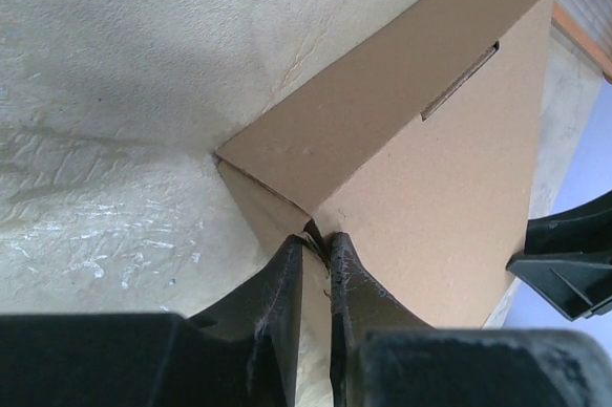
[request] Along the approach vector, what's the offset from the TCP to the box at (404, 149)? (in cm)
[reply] About 3.2 cm, forward only.
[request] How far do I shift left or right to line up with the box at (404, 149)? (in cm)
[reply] 3.3 cm right or so.
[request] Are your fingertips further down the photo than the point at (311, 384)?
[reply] No.
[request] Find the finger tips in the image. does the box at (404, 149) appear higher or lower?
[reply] The box at (404, 149) is higher in the image.
